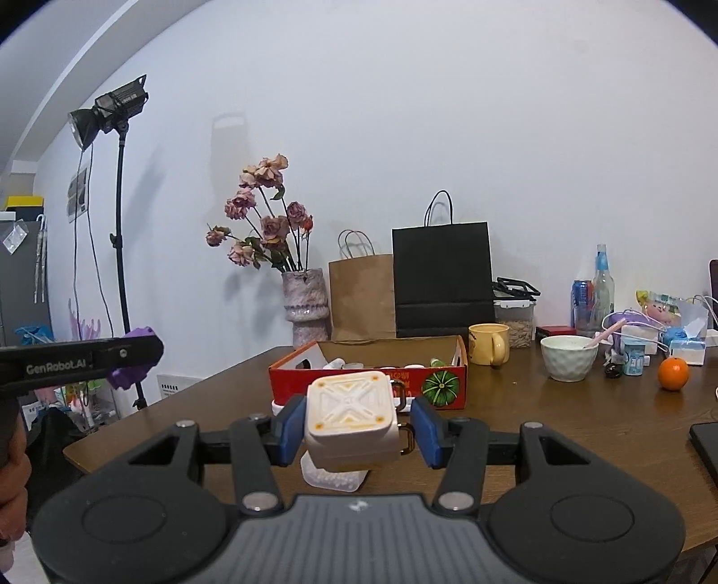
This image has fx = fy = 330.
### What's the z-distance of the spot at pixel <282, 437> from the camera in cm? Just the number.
9.7

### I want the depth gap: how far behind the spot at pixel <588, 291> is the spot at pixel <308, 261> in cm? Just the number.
30.3

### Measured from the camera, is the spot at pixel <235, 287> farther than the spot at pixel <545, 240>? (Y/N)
Y

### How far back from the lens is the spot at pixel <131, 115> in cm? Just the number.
83.3

